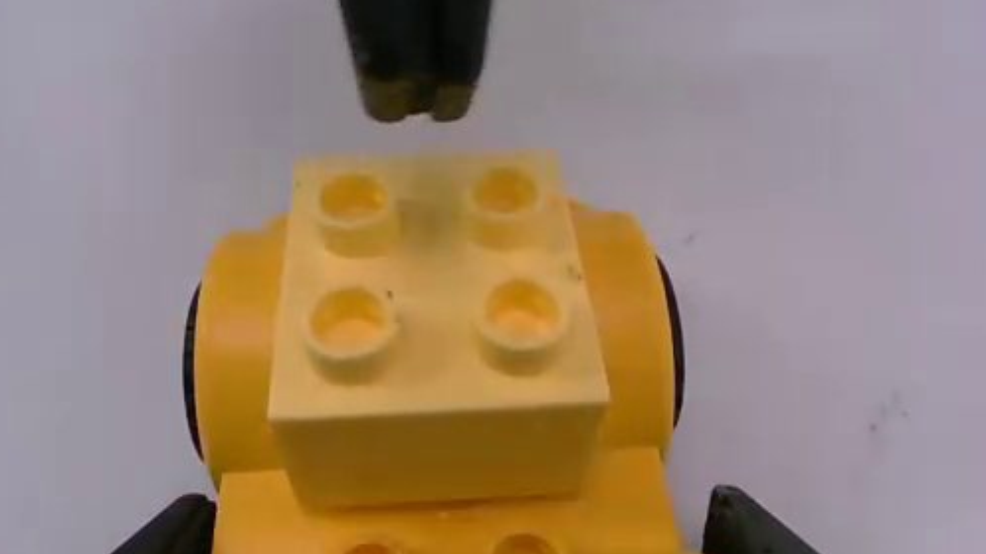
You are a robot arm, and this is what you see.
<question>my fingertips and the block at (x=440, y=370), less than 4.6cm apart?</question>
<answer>Yes</answer>
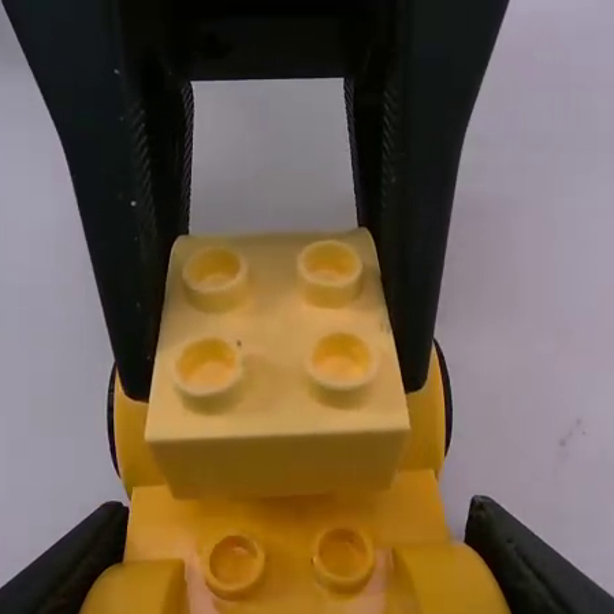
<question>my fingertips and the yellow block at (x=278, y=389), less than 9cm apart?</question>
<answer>Yes</answer>
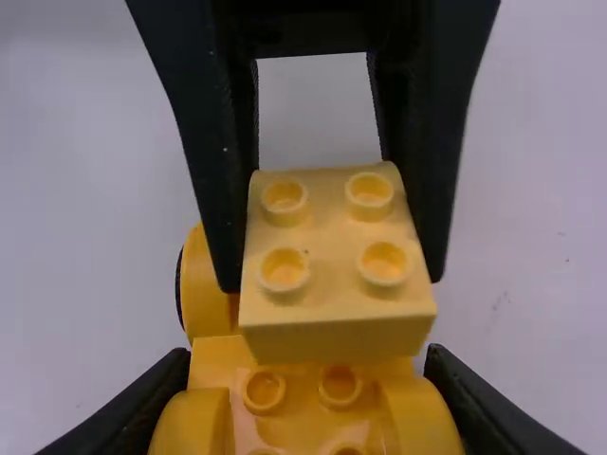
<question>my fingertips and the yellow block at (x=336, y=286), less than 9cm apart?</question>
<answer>Yes</answer>
